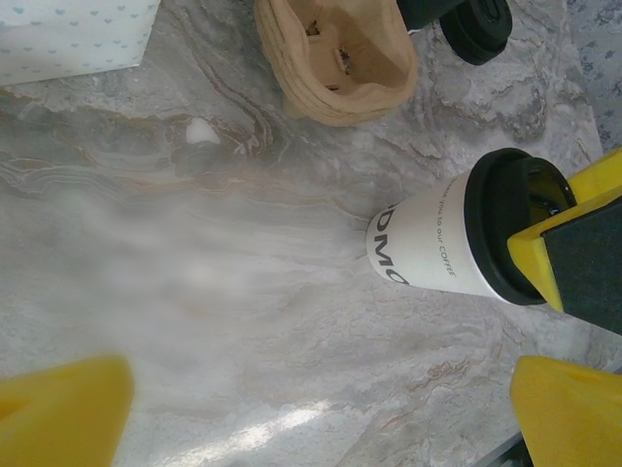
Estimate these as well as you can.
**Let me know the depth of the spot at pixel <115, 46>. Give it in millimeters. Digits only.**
199

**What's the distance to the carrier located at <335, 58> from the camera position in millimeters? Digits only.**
285

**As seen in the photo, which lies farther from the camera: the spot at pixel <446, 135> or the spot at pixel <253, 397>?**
spot at pixel <446, 135>

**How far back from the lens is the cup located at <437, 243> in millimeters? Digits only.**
225

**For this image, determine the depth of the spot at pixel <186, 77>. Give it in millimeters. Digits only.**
247

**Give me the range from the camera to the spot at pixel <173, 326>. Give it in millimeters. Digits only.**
220

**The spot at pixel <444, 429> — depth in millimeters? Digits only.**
315

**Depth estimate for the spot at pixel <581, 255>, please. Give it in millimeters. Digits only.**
141

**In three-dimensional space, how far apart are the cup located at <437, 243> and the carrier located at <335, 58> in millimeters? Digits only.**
160

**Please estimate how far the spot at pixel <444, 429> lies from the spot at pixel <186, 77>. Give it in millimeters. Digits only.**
334

